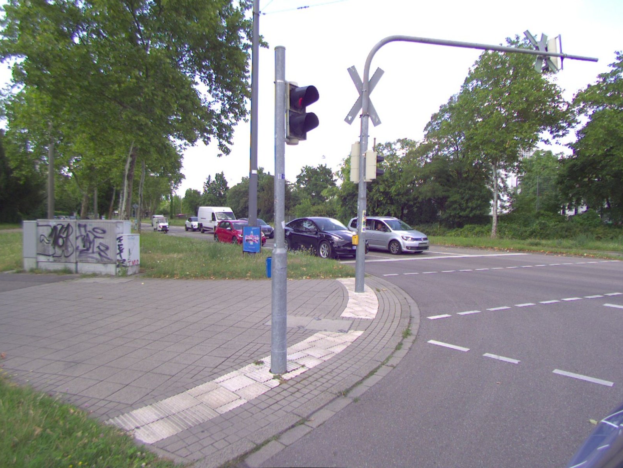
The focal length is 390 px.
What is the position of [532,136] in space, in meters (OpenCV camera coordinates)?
(14.09, -5.98, 24.85)

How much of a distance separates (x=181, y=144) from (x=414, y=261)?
22.8 metres

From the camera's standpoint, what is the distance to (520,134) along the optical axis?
82.1ft

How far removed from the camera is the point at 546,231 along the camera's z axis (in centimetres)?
3117

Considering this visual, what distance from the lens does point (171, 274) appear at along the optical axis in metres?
9.99

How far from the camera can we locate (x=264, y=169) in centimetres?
7964

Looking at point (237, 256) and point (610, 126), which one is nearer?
point (237, 256)

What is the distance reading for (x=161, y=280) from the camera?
9.44 meters

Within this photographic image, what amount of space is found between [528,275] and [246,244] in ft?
28.7

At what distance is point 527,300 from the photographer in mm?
7428

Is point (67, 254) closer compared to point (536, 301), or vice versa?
point (536, 301)

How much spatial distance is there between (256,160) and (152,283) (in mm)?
6024

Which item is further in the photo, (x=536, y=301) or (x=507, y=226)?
(x=507, y=226)

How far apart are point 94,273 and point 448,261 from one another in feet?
37.9

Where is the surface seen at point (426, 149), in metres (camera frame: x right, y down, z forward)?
(11.00, -7.73, 37.00)

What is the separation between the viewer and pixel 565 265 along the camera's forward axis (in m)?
13.2

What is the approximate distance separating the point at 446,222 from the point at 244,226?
96.8 feet

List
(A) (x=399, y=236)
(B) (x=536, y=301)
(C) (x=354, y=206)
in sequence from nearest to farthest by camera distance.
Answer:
(B) (x=536, y=301)
(A) (x=399, y=236)
(C) (x=354, y=206)

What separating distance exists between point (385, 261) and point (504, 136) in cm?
1705

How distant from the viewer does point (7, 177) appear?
41233 millimetres

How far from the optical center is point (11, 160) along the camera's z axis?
132 feet

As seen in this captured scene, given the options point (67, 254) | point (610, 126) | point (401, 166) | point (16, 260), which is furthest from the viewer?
point (401, 166)

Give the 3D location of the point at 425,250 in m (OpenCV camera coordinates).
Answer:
(5.33, 0.77, 18.25)
